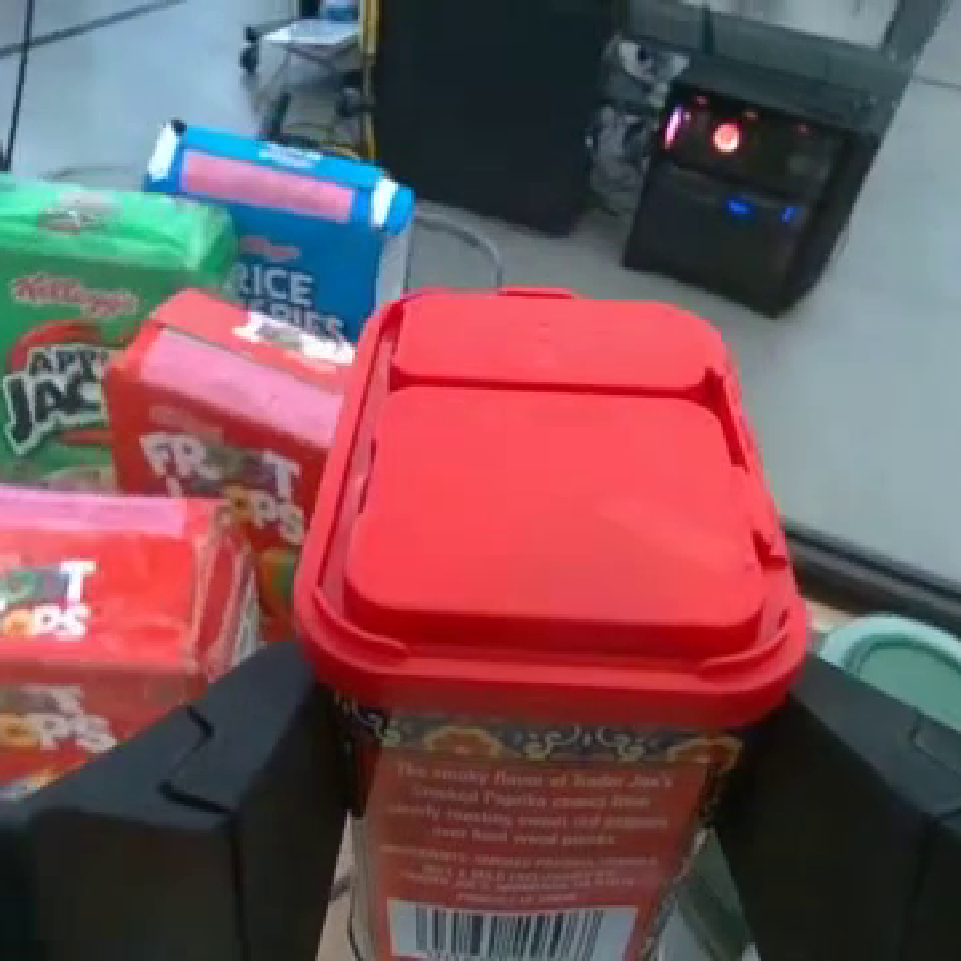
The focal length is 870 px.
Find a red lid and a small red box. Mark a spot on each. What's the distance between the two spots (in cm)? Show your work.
Red lid: pixel (545, 569), depth ~ 8.0 cm
Small red box: pixel (17, 615), depth ~ 15.4 cm
Gap in the image plane ~ 8.8 cm
Depth gap = 15.4 - 8.0 = 7.4 cm
Straight-line distance = sqrt(gap in the image plane**2 + depth gap**2) = sqrt(8.8**2 + 7.4**2) = 11.5 cm
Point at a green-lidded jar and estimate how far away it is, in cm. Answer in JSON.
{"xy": [887, 650], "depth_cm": 19.1}
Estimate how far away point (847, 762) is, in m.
0.068
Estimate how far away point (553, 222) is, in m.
2.466
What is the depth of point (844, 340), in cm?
230.9
